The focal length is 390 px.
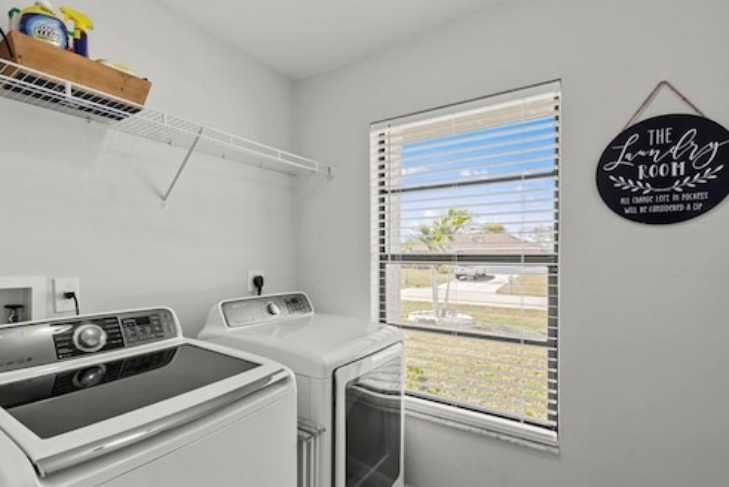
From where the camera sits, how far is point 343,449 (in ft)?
4.64

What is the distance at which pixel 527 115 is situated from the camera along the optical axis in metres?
1.89

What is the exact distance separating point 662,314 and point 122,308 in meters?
2.16

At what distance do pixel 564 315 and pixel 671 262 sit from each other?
421 mm

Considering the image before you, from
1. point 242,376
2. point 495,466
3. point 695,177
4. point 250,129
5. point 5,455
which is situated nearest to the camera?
point 5,455

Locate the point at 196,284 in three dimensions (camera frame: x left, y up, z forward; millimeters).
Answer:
(848, -207, 1865)

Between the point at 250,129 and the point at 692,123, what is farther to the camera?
the point at 250,129

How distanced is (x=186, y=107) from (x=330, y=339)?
1.31 meters

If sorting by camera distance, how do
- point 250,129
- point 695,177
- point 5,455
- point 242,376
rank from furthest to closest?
point 250,129 > point 695,177 > point 242,376 > point 5,455

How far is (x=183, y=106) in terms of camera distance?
72.2 inches

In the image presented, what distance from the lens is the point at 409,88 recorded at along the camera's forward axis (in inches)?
85.3

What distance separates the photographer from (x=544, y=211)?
1.85 m

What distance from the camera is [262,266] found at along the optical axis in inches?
88.9

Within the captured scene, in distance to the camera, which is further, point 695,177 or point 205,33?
point 205,33

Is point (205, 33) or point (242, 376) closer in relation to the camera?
point (242, 376)

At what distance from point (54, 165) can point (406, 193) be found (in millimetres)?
1623

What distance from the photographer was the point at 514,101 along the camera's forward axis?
190cm

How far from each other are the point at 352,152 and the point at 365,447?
1.59 metres

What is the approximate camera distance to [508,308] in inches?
75.4

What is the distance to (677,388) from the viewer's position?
5.09 ft

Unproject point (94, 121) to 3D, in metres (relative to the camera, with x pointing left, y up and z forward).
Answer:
(1.08, 0.49, 1.48)

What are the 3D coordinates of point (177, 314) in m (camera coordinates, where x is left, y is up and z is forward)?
(0.90, -0.34, 1.76)

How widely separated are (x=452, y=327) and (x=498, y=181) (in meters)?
0.76
